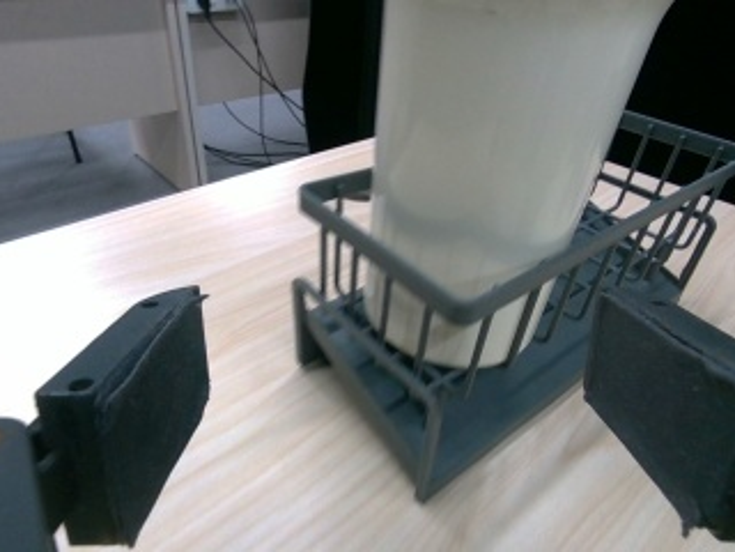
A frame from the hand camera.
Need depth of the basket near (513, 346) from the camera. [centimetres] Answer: 19.5
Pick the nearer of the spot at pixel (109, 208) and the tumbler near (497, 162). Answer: tumbler near (497, 162)
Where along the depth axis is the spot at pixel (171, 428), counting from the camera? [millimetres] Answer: 79
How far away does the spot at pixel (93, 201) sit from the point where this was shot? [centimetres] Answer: 167.8
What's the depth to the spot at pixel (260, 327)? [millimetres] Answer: 283
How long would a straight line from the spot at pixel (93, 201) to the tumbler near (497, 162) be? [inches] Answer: 71.9
